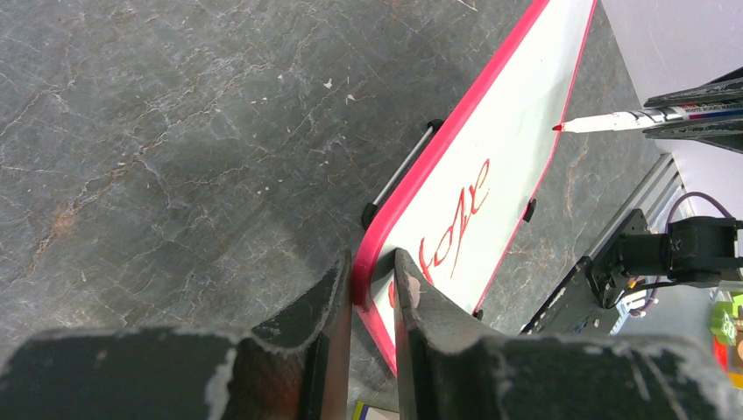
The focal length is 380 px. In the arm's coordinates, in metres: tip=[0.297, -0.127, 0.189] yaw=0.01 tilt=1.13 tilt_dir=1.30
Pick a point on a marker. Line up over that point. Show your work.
Marker: pixel (643, 118)
Where the gripper would land: (262, 268)
Gap right in the picture ~ 0.148 m
Gap up in the picture ~ 0.076 m
Picture right, in the arm's axes = (cos(yaw), sin(yaw)) = (cos(0.01), sin(0.01)) = (1.000, 0.010)
Picture up, in the arm's axes = (-sin(yaw), cos(yaw)) = (-0.010, 1.000)
Move = gap right * picture right + gap up * picture up = 0.148 * (1.000, 0.010) + 0.076 * (-0.010, 1.000) = (0.147, 0.077) m
Goal = tip + move = (0.297, -0.127) + (0.147, 0.077) = (0.444, -0.050) m
Distance to move = sqrt(0.147**2 + 0.077**2) = 0.166 m
Lined up to begin with (within 0.02 m)? 0.166 >= 0.02, so no
